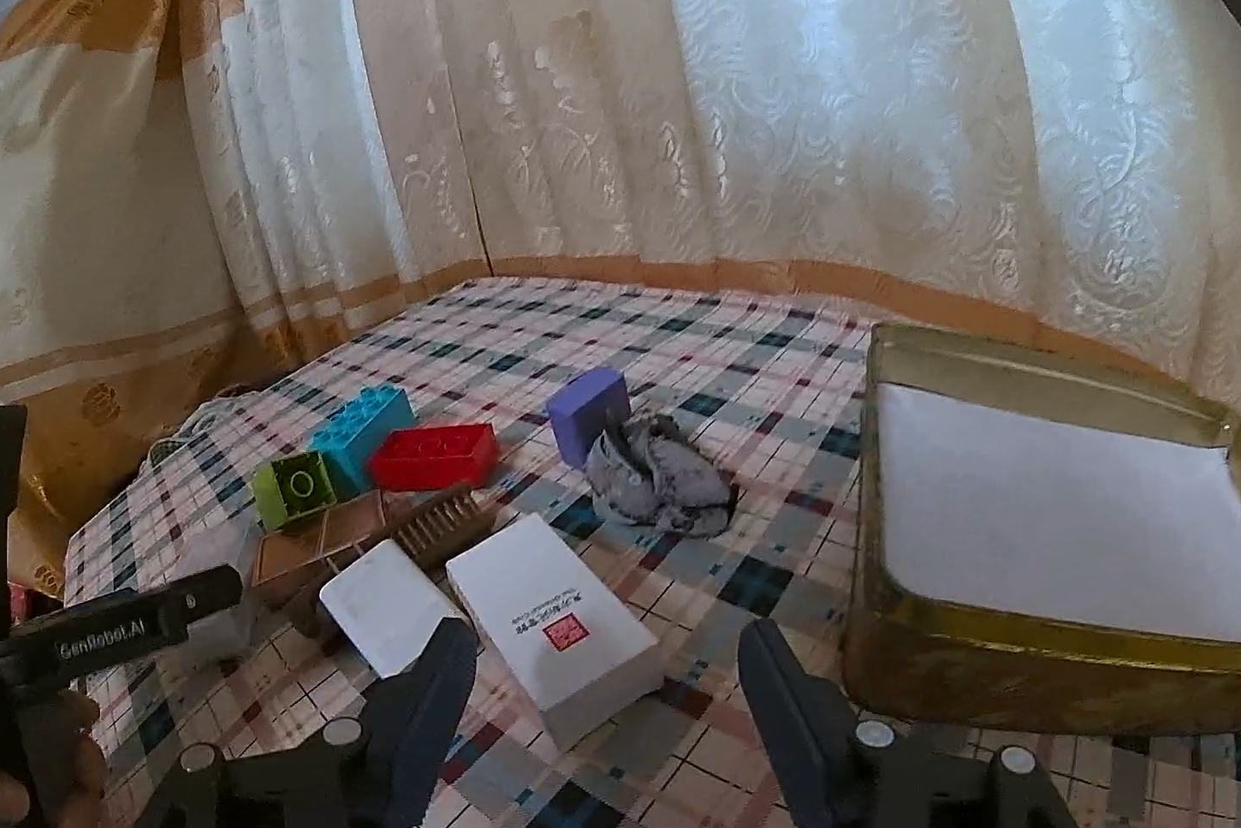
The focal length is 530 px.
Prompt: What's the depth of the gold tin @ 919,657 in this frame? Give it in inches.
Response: 4.6 inches

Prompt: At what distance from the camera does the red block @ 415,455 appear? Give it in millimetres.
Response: 266 millimetres

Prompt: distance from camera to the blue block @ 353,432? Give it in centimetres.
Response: 25.6 centimetres

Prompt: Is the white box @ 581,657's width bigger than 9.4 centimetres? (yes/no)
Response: no

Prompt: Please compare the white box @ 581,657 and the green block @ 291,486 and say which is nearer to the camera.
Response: the white box

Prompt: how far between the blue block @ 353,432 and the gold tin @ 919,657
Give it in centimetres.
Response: 26.8 centimetres

